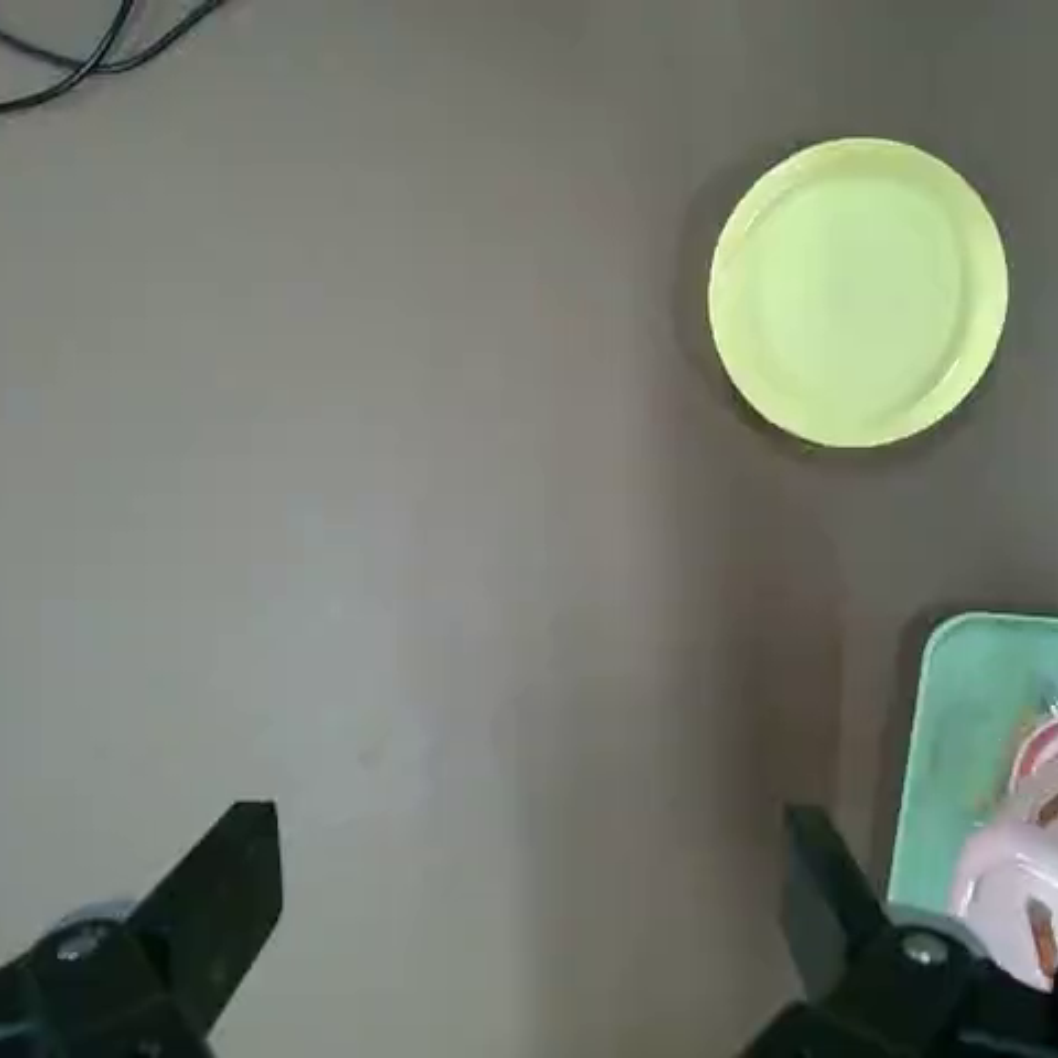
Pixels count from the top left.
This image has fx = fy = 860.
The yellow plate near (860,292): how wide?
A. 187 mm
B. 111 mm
A

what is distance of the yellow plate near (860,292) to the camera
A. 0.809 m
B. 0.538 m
B

